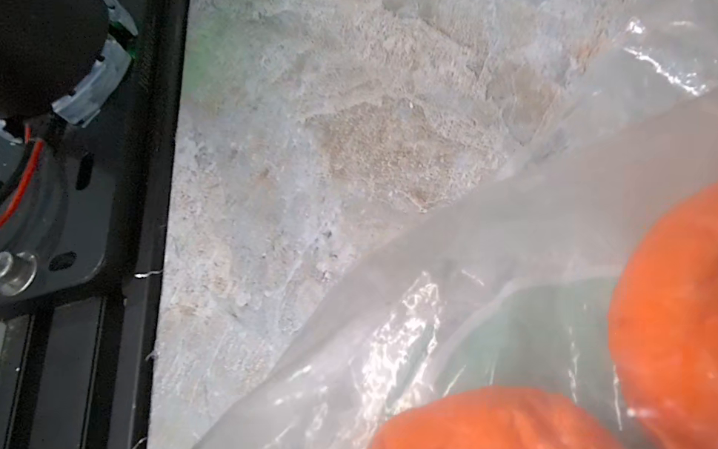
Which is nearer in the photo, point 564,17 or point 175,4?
point 564,17

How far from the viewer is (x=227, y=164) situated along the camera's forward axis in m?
0.207

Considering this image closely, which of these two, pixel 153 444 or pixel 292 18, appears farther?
pixel 292 18

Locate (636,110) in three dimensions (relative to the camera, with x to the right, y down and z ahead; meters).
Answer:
(0.088, -0.034, 0.149)

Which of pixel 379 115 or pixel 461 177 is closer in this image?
pixel 461 177

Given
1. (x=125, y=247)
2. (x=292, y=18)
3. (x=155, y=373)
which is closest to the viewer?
(x=155, y=373)

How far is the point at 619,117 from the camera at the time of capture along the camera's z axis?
150 mm

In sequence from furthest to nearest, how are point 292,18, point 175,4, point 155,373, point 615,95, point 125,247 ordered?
1. point 175,4
2. point 292,18
3. point 125,247
4. point 155,373
5. point 615,95

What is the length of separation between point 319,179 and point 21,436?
0.405 feet

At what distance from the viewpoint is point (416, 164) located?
17.4cm

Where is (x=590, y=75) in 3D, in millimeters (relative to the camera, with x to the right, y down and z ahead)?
(78, -47, 161)

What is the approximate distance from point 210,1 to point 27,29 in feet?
0.239

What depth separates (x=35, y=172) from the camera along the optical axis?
0.225m

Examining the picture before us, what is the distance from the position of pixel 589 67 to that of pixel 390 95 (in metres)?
0.071

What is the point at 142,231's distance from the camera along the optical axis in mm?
205

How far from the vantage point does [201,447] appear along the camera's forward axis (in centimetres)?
15.5

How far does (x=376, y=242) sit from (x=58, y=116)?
0.141 metres

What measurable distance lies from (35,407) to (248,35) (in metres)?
0.153

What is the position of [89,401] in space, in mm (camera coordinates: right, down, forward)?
(-84, 55, 180)

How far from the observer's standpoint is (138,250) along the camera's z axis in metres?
0.202

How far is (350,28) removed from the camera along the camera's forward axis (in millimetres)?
216

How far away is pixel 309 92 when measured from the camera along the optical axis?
8.19 inches

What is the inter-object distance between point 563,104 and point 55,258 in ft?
0.600
